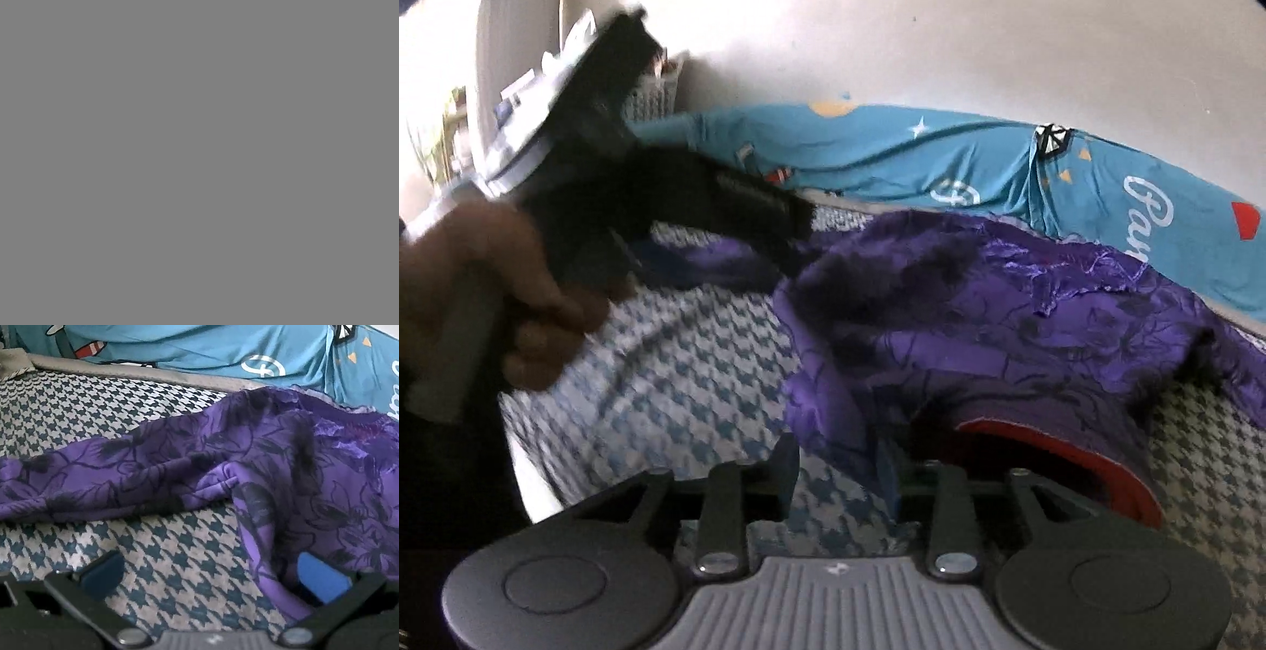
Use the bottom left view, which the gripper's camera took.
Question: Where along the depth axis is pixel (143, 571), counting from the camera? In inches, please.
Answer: 9

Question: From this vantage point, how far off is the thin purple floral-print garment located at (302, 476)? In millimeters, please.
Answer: 306

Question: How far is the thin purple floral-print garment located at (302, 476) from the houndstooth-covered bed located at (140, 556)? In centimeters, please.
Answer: 19

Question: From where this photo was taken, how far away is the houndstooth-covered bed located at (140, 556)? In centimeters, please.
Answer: 23

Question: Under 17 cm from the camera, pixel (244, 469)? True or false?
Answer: false

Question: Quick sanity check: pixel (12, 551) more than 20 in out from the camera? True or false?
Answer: false

